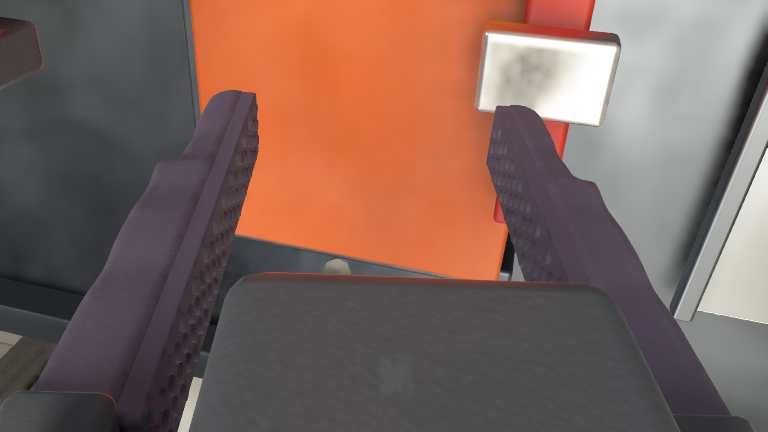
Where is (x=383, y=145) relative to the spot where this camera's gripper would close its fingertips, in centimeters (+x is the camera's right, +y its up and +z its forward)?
(0.2, 0.3, 6.4)

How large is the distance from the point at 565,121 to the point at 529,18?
0.030 m

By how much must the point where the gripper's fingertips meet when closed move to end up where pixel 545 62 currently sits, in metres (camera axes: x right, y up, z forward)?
(0.045, 0.018, 0.005)

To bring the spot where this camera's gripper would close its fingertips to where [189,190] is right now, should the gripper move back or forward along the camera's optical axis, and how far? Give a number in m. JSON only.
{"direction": "back", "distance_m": 0.048}

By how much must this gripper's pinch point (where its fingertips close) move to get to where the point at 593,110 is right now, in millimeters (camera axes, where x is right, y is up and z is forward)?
(59, 6, 9)

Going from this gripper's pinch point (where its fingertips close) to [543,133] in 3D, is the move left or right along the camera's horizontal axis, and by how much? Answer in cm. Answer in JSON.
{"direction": "right", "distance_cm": 3.9}

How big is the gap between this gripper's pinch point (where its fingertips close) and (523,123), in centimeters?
3.8

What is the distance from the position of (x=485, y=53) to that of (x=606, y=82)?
0.107 ft

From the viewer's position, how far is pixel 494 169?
0.534 feet

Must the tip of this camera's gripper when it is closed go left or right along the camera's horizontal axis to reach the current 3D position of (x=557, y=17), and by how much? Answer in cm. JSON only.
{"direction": "right", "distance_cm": 4.9}

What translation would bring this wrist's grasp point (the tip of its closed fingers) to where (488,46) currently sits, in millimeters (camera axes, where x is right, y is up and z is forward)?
(30, 23, 7)

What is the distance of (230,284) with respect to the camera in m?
0.401

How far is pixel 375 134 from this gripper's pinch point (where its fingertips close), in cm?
6.3

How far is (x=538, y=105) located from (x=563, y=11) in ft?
0.084

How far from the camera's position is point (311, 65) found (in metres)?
0.221

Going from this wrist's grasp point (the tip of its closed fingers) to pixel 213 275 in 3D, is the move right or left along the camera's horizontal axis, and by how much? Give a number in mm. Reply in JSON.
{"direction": "left", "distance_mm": 28}

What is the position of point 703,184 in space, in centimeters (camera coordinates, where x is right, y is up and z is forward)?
(14.6, 1.4, 29.7)

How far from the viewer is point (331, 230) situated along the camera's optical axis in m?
0.256

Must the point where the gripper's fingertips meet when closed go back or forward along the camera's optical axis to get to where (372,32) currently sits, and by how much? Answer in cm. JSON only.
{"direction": "forward", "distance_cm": 4.3}

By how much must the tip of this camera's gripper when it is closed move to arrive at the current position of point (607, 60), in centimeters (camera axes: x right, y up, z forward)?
(6.0, 1.8, 0.1)
